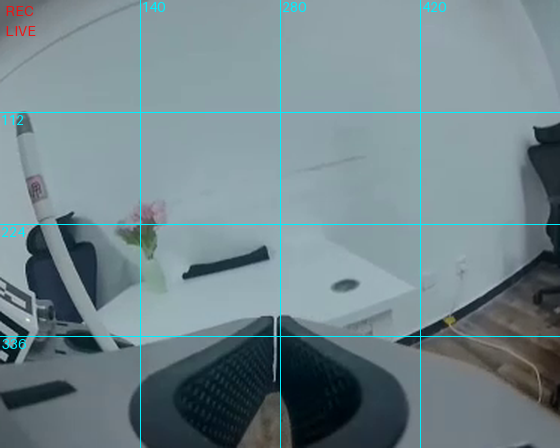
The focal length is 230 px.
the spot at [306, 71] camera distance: 35.7 inches
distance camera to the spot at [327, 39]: 35.2 inches
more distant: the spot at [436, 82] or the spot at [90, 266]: The spot at [436, 82]
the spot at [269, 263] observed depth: 33.1 inches
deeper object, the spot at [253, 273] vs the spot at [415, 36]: The spot at [415, 36]
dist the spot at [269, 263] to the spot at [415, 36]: 56.8 inches
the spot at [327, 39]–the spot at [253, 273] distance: 43.8 inches
